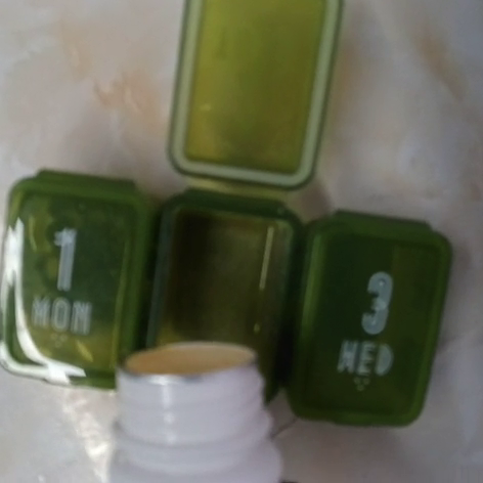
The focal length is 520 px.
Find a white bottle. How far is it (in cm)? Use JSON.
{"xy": [192, 424], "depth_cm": 7.1}
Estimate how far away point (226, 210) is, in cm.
9.9
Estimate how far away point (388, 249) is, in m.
0.10
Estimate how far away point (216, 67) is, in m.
0.09
